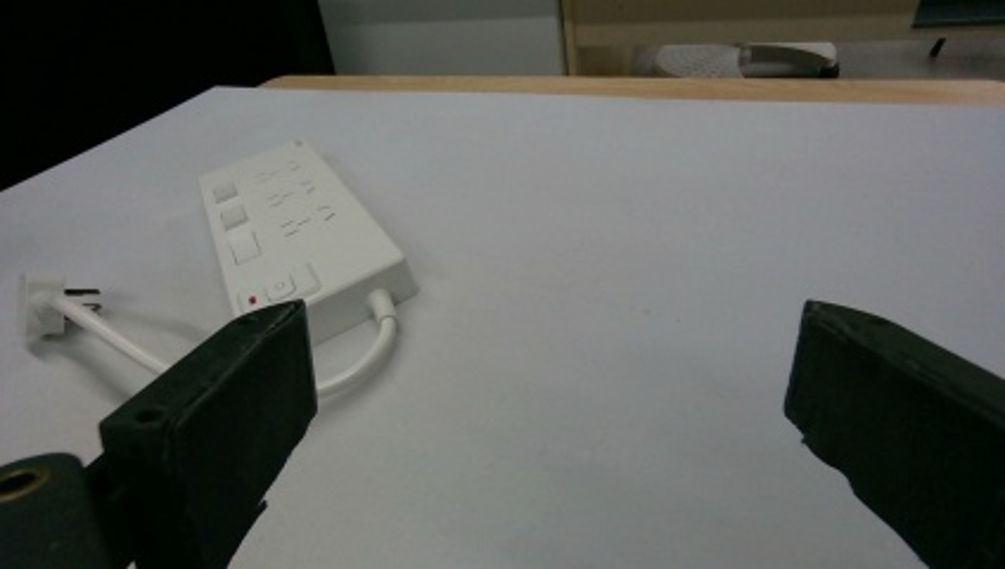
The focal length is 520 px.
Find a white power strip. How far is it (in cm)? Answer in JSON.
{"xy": [304, 247], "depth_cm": 27.9}
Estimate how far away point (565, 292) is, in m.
0.254
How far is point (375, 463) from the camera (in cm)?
19.7
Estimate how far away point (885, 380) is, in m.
0.072
